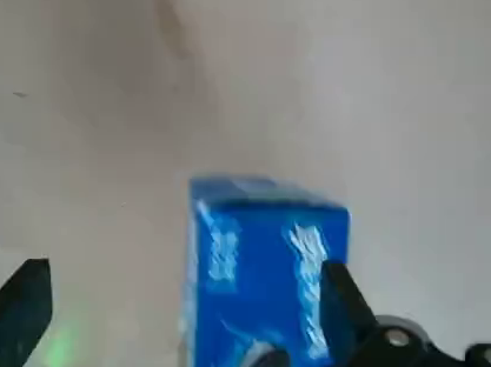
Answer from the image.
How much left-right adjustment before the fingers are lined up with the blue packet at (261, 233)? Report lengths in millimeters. 28 mm to the right.
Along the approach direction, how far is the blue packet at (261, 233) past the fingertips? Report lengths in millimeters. 38 mm.
